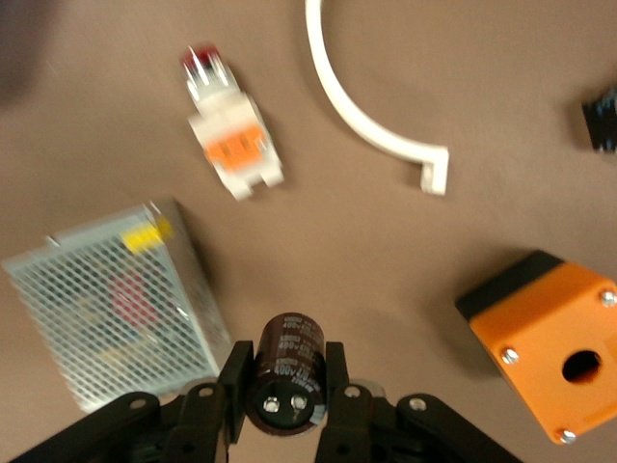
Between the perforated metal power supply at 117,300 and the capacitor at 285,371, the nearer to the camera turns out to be the capacitor.
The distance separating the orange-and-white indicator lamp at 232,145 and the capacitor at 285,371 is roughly 13 cm.
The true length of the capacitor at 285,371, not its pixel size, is 5 cm.
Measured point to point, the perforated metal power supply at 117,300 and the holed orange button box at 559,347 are 24 cm apart.
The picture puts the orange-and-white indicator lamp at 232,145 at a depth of 21 cm.
